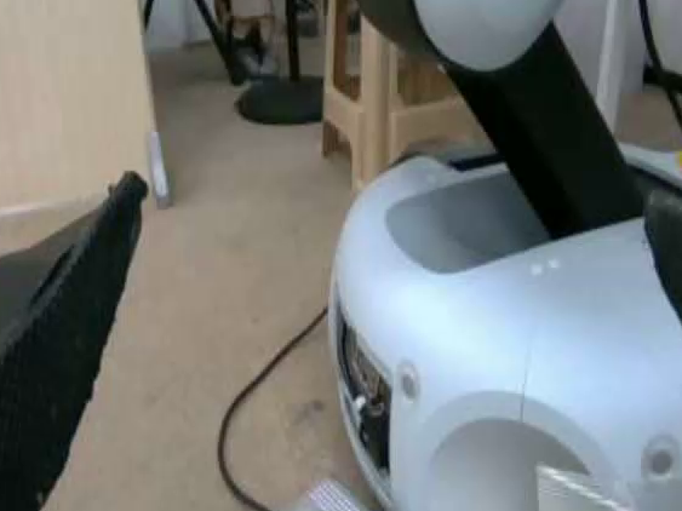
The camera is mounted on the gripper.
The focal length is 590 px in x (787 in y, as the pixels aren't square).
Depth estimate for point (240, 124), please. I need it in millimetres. about 1825 millimetres
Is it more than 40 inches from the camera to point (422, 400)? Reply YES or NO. NO
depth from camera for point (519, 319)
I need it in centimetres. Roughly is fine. about 50 centimetres
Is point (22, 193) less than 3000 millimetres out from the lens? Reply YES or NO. YES
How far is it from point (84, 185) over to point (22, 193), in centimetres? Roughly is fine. about 13 centimetres
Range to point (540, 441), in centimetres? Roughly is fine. about 47 centimetres
